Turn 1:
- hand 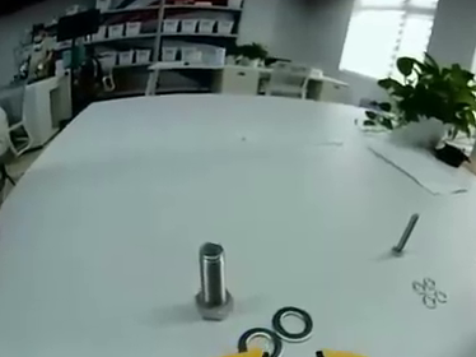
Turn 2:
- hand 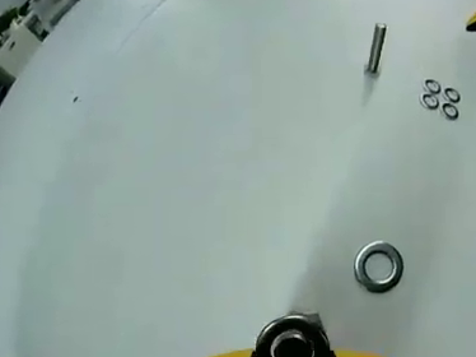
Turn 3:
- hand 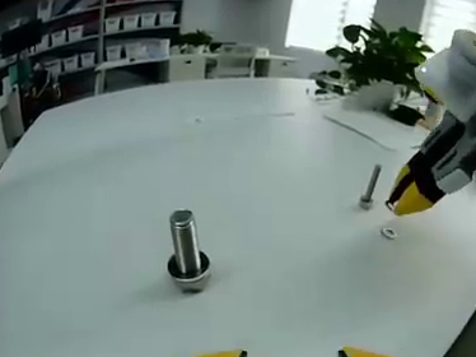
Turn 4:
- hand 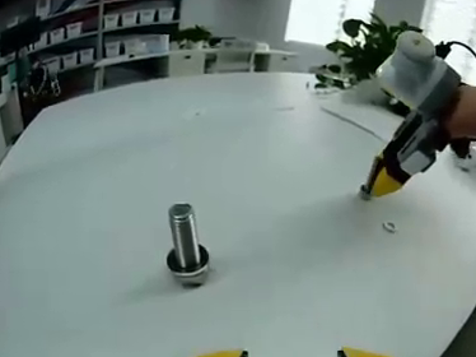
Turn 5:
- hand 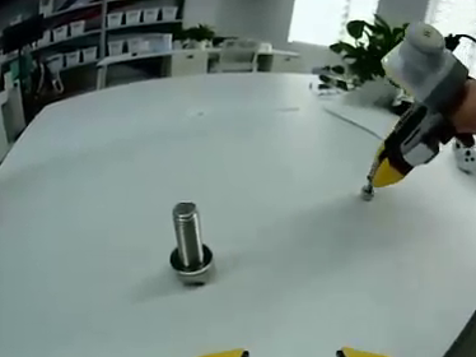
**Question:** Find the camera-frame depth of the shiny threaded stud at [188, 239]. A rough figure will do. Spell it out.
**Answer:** eight inches

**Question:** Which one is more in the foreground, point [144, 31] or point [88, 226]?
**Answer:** point [88, 226]

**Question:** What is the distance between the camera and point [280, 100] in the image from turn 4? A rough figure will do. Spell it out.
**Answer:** twenty-nine inches

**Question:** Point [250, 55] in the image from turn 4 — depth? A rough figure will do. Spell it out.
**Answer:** one hundred eighteen inches

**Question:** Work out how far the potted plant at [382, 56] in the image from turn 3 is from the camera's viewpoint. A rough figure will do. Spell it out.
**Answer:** thirty-two inches

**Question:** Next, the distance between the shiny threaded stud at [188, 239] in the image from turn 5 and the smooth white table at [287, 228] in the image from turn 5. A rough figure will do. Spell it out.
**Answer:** five inches

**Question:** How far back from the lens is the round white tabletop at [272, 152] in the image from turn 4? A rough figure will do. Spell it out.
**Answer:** seventeen inches

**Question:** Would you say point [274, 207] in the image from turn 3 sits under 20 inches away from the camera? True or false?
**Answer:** true

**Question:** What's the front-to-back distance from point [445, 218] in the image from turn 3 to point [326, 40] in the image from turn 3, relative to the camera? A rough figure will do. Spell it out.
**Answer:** one hundred twenty-two inches

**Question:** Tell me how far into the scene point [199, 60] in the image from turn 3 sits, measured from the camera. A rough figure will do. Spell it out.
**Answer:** one hundred nine inches

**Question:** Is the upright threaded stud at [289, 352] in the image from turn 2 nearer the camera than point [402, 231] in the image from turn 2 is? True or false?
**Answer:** true

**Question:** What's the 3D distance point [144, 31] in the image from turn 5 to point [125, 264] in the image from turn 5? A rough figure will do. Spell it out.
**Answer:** two hundred seven inches

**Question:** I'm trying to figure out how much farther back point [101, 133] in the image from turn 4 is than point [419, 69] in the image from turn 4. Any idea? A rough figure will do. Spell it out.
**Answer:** thirteen inches

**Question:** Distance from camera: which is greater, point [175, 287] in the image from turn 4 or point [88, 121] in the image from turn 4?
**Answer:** point [88, 121] in the image from turn 4

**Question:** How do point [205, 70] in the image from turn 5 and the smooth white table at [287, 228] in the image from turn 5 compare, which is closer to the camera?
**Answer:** the smooth white table at [287, 228] in the image from turn 5

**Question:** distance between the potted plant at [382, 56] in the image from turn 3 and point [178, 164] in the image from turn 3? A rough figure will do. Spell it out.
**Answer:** thirty-two inches

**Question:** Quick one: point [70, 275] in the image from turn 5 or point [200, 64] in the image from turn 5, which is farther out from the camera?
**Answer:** point [200, 64] in the image from turn 5

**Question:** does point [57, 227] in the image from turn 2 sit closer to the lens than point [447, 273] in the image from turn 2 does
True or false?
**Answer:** false

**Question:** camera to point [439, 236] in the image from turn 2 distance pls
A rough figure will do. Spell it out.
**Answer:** six inches

